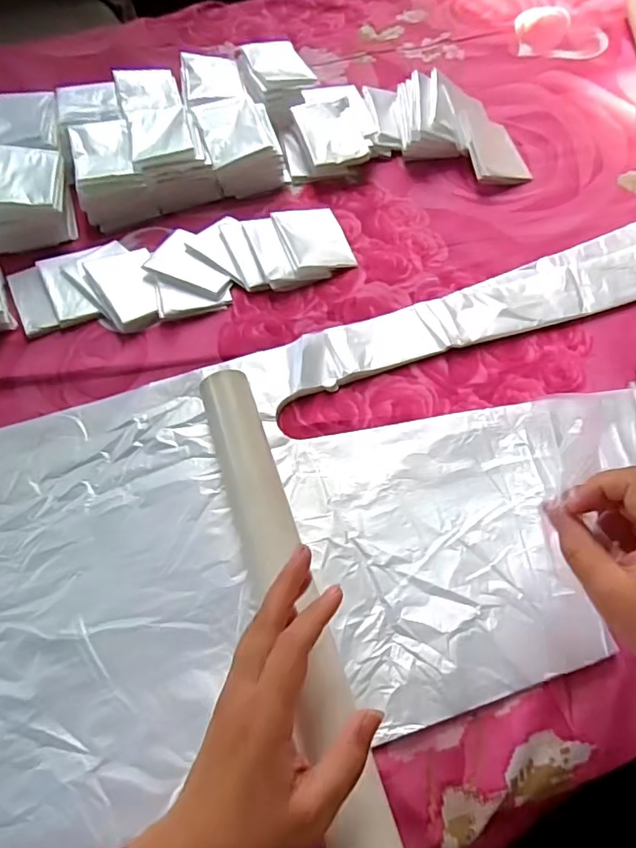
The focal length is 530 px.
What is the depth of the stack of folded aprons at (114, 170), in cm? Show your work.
Edge pixels: (89, 123), (124, 227)
Real span ≈ 11.4 cm
Span in pixels = √((124 − 89)² + (227 − 123)²) = 110 px
Depth = focal length × real span ÷ span in pixels = 530 × 11.4 ÷ 110 = 54.9 cm
